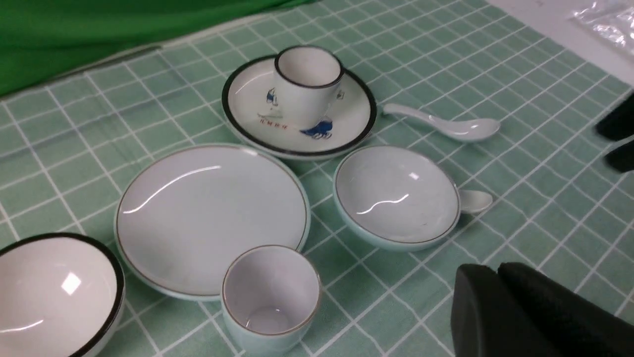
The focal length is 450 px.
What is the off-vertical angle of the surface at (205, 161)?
63 degrees
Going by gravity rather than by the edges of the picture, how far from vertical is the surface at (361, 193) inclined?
77 degrees
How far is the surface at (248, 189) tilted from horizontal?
4 degrees
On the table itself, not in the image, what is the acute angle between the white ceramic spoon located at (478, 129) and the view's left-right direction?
11 degrees
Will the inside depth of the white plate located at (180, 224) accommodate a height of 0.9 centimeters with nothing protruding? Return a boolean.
true
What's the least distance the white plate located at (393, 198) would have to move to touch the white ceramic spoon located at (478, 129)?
9.6 centimeters
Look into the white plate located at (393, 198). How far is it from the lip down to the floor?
3.8 centimeters
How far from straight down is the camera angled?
41 degrees
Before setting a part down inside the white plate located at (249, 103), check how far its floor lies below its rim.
1.7 centimeters
